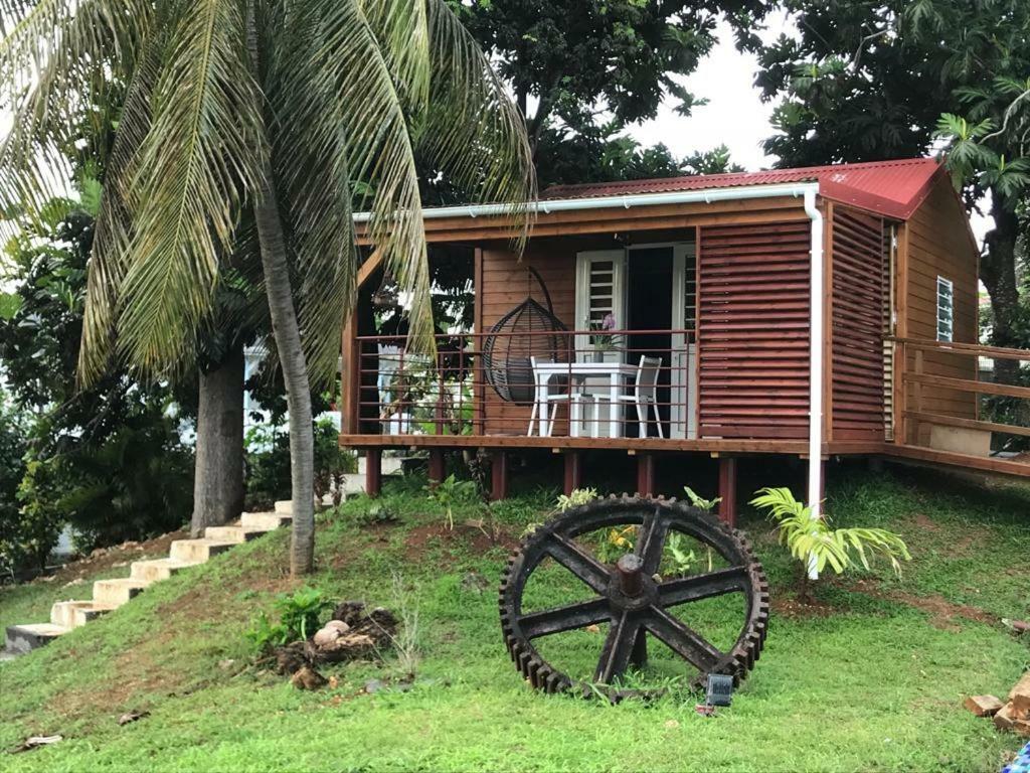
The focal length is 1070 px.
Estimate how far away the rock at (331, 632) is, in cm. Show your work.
Edges: (317, 646), (343, 621)
Actual size ≈ 26.3 cm
Apparent size = √((343 − 317)² + (646 − 621)²) = 36 px
Distance from the camera = focal length × actual size / apparent size = 1070 × 26.3 / 36 = 781.7 cm
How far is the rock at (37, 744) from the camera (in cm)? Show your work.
Edges: (12, 750), (62, 738)
Actual size ≈ 34.1 cm
Apparent size = √((62 − 12)² + (750 − 738)²) = 51 px
Distance from the camera = focal length × actual size / apparent size = 1070 × 34.1 / 51 = 715.4 cm
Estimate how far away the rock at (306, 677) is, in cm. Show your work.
Edges: (290, 680), (327, 680)
Actual size ≈ 25.5 cm
Apparent size = 327 − 290 = 37 px
Distance from the camera = focal length × actual size / apparent size = 1070 × 25.5 / 37 = 737.4 cm
